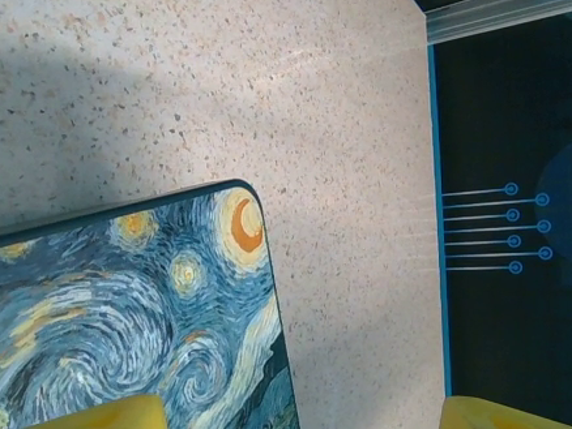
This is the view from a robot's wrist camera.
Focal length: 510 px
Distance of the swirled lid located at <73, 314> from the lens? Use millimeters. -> The depth is 127mm.
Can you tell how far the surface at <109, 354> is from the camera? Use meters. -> 0.135m.
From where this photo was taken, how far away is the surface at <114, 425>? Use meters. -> Approximately 0.075m.
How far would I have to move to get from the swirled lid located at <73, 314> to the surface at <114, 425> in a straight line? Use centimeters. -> Estimated: 5.9cm.
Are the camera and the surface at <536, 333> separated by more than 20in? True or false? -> true
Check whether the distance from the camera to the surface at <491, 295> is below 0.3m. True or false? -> false
